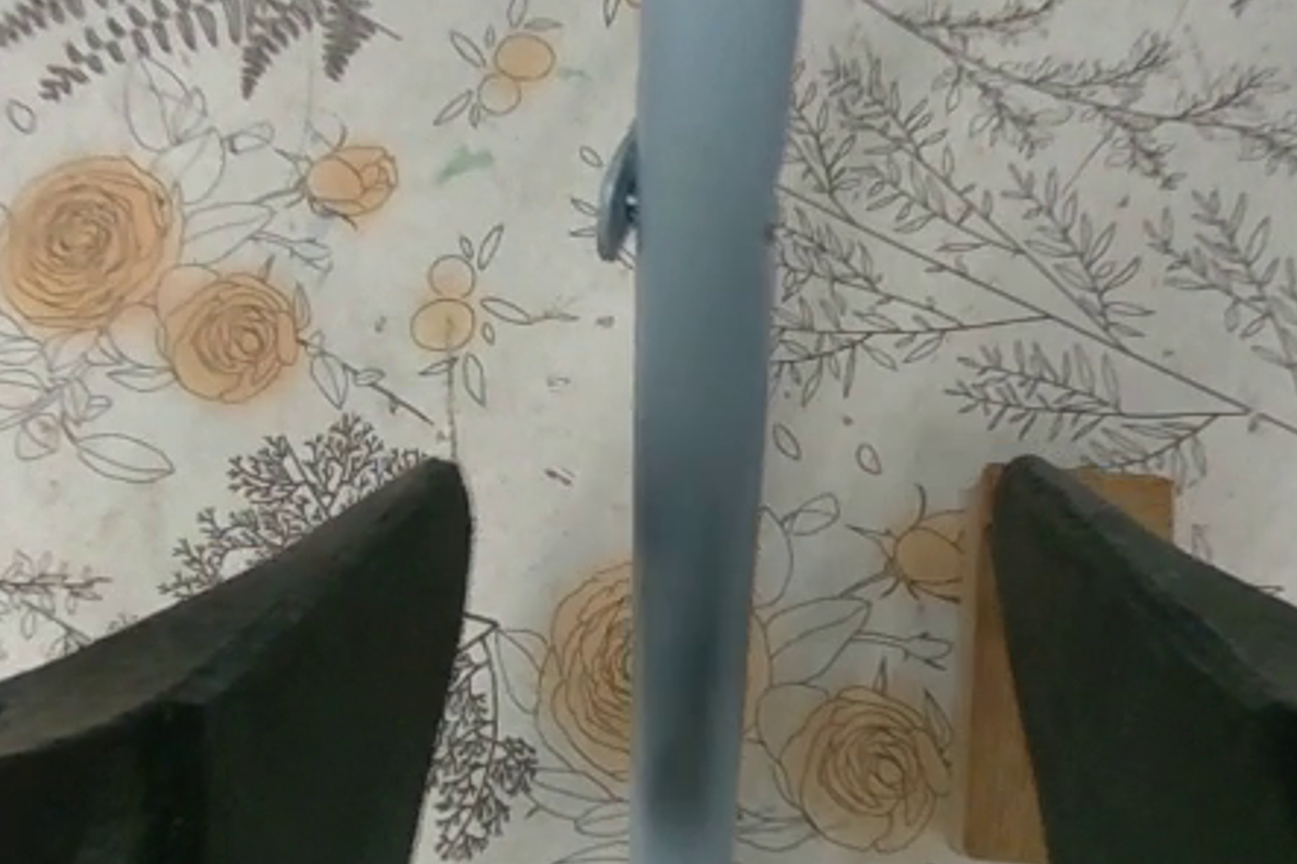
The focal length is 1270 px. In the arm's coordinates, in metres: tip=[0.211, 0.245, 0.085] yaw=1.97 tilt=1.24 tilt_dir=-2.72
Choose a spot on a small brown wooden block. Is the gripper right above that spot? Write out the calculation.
Small brown wooden block: at (993, 771)
Where the gripper would land: (728, 486)
Gap right in the image ≈ 0.033 m
Gap up in the image ≈ -0.031 m
Image right, in the arm's axes = (cos(yaw), sin(yaw)) = (cos(1.97), sin(1.97)) = (-0.389, 0.921)
Image up, in the arm's axes = (-sin(yaw), cos(yaw)) = (-0.921, -0.389)
Move = gap right × image right + gap up × image up = 0.033 × (-0.389, 0.921) + (-0.031) × (-0.921, -0.389) = (0.016, 0.042) m
New position = tip + move = (0.211, 0.245) + (0.016, 0.042) = (0.227, 0.287) m
Length of the move = √(0.016² + 0.042²) = 0.045 m
Lined up (within 0.02 m)? 0.045 ≥ 0.02, so no
